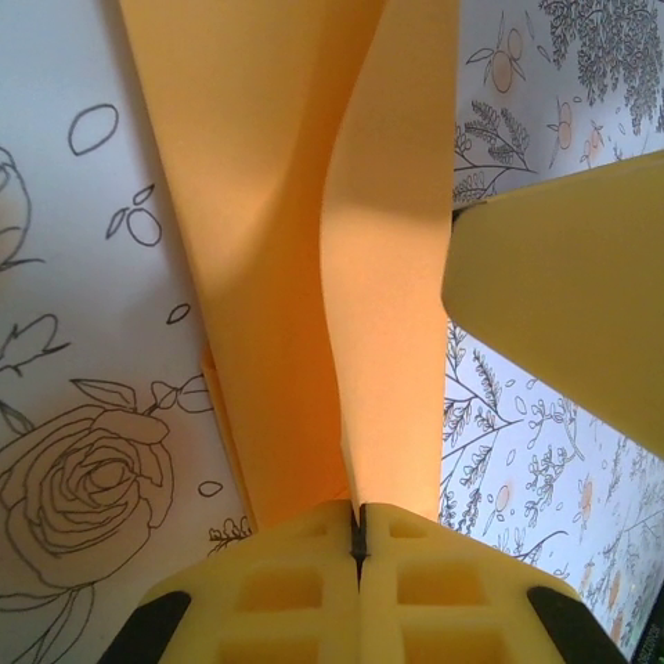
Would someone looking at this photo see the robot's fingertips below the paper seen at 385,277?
Yes.
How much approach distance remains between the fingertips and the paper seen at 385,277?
0.8 inches.
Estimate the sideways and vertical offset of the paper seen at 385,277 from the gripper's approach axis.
Right by 0.2 inches and up by 1.5 inches.
